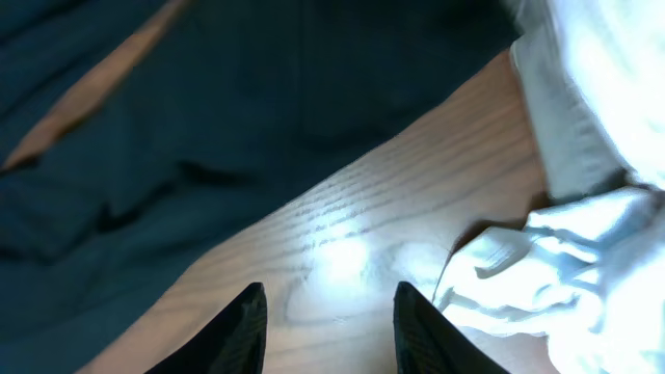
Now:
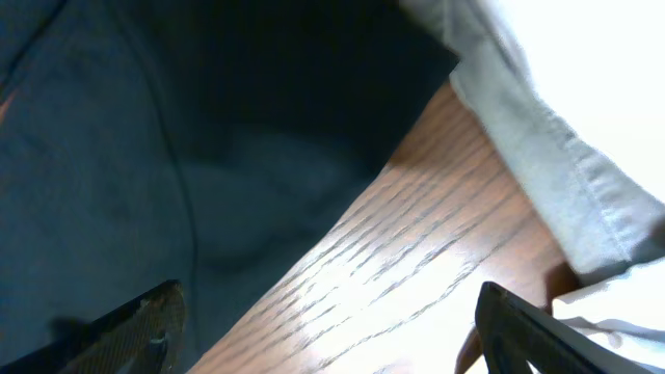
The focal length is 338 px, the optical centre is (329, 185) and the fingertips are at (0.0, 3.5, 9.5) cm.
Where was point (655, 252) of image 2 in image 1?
[605, 190]
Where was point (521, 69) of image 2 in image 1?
[560, 49]
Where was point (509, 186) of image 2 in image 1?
[525, 130]
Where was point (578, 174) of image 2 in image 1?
[573, 129]
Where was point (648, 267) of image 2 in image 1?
[599, 199]
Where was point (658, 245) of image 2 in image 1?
[608, 186]
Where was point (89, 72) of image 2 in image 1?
out of view
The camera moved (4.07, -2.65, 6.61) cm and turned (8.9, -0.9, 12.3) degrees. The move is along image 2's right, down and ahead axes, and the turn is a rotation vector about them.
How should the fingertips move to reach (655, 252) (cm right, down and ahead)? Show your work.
In image 1: (605, 190)
Lens distortion: small
Without the rotation = (605, 190) rotated by (-8.9, 0.9, -12.3) degrees = (614, 182)
Parallax in y = 182 − 252 = -70 px
Pixels from centre = 182 − 185 = -3 px
Depth = (focal length × move down − pixels from centre × move ahead) / parallax = (338 × (-2.65) − (-3) × 6.61) / (-70) = (-895.7 − (-19.83)) / (-70) = -875.87 / (-70) = 12.5 cm
Right of the camera = (x − centre x) × depth / focal length = (655 − 329) × 12.5 / 338 = 12.1 cm
Down from the camera = (y − centre y) × depth / focal length = (252 − 185) × 12.5 / 338 = 2.5 cm
From the fingertips = (right, down, depth) − fingertips = (12.1, 2.5, 12.5) − (0.0, 3.5, 9.5) = (12.1, -1.0, 3.0) cm
Would closing now pinch that exact spot? no
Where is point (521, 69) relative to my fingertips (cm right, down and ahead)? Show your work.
In image 1: (560, 49)
Lens distortion: small
Without the rotation = (560, 49) rotated by (-8.9, 0.9, -12.3) degrees = (527, 62)
Parallax in y = 62 − 69 = -7 px, too small to triangulate
Depth by eye ≈ 10.1 cm
Right of the camera = (x − centre x) × depth / focal length = (521 − 329) × 10.1 / 338 = 5.7 cm
Down from the camera = (y − centre y) × depth / focal length = (69 − 185) × 10.1 / 338 = -3.5 cm
From the fingertips = (right, down, depth) − fingertips = (5.7, -3.5, 10.1) − (0.0, 3.5, 9.5) = (5.7, -7.0, 0.6) cm
Would closing now pinch that exact spot? no
